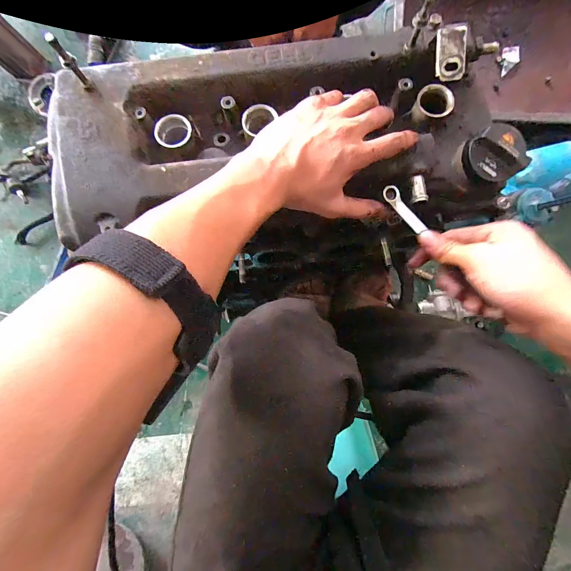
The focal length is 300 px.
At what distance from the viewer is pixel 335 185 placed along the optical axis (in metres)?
0.258

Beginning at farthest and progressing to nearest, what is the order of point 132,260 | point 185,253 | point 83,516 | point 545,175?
point 545,175 > point 185,253 > point 132,260 > point 83,516

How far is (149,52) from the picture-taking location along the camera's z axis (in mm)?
878

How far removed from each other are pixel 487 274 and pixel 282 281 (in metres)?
0.231

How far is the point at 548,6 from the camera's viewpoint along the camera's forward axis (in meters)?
0.765

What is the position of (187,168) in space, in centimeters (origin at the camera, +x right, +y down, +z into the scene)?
(-9.3, -11.2, 28.3)

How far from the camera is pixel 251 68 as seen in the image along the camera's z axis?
287 millimetres

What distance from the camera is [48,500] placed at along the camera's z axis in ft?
0.279

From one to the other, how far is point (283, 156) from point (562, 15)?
3.503ft

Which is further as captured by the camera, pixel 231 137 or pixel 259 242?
pixel 259 242

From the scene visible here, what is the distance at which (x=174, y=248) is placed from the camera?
147mm

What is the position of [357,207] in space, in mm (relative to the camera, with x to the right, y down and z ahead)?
(67, -72, 275)

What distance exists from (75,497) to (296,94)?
0.344 m

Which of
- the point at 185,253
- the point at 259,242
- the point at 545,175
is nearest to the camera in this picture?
the point at 185,253

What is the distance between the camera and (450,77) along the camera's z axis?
256 mm

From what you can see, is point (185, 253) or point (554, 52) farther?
point (554, 52)

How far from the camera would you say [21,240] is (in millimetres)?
903

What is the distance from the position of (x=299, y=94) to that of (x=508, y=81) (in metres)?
0.913

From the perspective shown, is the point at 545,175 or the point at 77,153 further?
the point at 545,175

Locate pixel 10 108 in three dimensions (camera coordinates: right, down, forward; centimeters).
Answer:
(-83.2, -53.5, 90.0)

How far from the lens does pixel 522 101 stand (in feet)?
2.810

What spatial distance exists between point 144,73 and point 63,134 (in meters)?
0.098

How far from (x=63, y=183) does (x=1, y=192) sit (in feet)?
2.862
